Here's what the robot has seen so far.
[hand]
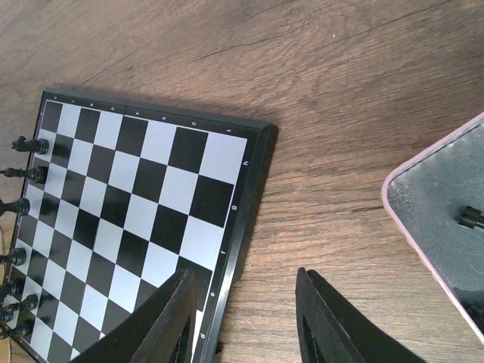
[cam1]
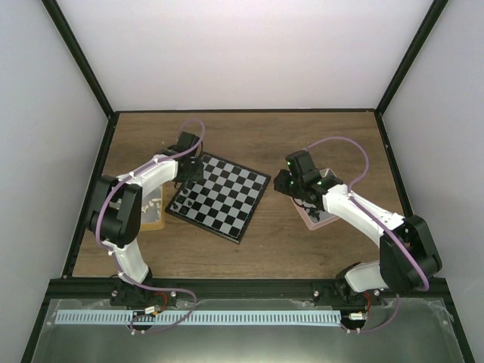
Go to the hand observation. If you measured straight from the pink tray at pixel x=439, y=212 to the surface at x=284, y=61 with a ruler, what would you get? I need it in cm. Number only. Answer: 13.9
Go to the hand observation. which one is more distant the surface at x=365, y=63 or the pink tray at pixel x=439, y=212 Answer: surface at x=365, y=63
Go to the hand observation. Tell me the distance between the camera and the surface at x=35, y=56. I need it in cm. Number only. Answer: 37.0
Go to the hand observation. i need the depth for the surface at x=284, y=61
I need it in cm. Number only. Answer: 21.2
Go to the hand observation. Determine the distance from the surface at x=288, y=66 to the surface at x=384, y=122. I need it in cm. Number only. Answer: 7.7
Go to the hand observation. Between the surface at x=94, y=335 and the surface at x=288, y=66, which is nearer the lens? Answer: surface at x=288, y=66
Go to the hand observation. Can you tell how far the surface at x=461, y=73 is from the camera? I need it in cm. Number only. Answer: 16.2
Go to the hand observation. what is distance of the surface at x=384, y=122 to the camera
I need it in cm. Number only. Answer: 17.9
